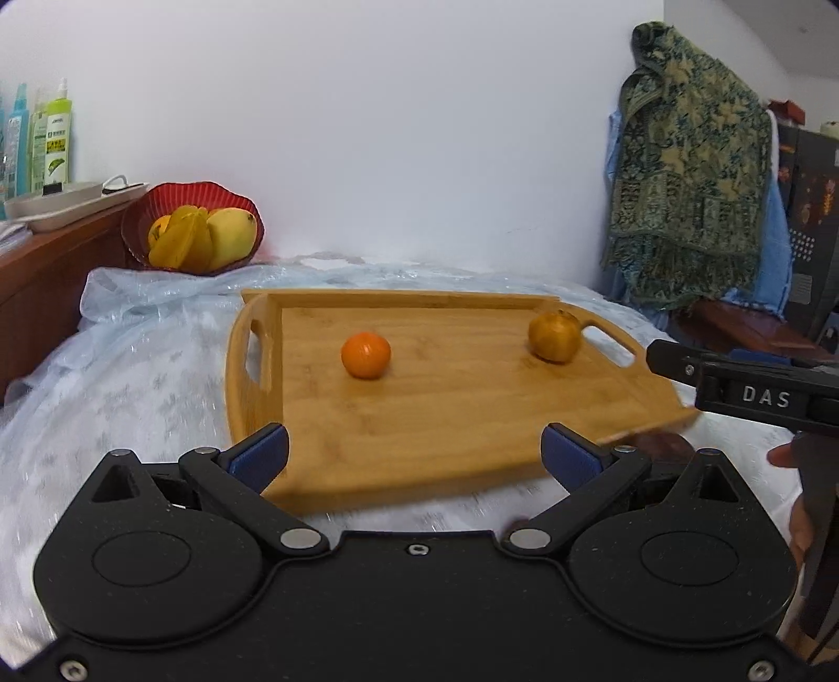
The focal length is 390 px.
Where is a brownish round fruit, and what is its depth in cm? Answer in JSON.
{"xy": [555, 336], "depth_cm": 34.1}
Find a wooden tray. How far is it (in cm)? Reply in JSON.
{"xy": [446, 430], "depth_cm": 25.5}
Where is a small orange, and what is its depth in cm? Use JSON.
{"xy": [366, 354], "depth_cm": 28.2}
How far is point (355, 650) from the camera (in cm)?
3.7
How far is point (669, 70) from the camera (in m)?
0.576
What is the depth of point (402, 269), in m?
0.579
